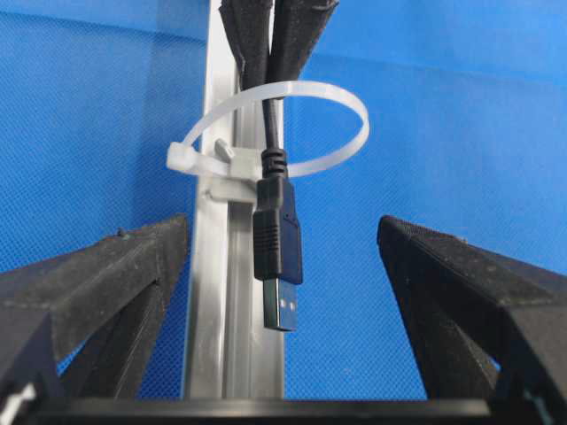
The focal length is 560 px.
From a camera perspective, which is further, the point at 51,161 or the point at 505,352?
the point at 51,161

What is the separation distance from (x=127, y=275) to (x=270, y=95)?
68 millimetres

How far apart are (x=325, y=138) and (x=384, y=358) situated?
3.71 inches

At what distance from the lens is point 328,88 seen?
0.502 ft

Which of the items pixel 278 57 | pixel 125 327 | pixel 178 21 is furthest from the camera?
pixel 178 21

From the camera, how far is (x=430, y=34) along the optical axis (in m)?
0.286

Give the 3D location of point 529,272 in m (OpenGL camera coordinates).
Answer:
(0.044, -0.011, -0.096)

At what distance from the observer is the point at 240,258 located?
178mm

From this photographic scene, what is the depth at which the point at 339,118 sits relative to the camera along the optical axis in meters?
0.248

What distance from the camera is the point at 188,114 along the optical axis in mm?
235

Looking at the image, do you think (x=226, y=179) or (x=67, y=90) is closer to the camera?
(x=226, y=179)

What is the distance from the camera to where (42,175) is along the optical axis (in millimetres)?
210

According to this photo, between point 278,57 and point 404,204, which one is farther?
point 404,204

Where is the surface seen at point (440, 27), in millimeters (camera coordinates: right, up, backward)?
(86, 93, -289)

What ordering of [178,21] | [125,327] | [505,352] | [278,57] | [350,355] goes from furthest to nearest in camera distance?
1. [178,21]
2. [350,355]
3. [278,57]
4. [125,327]
5. [505,352]

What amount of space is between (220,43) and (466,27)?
0.469 ft

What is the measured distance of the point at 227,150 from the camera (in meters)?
0.189

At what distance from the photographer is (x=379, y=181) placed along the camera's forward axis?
0.778ft

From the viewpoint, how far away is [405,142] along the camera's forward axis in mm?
250

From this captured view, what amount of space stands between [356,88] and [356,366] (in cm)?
12.7

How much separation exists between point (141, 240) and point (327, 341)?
10.1 cm

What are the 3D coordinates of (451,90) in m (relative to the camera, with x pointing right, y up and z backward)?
(0.085, 0.057, -0.270)

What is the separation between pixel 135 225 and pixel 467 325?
0.140 meters
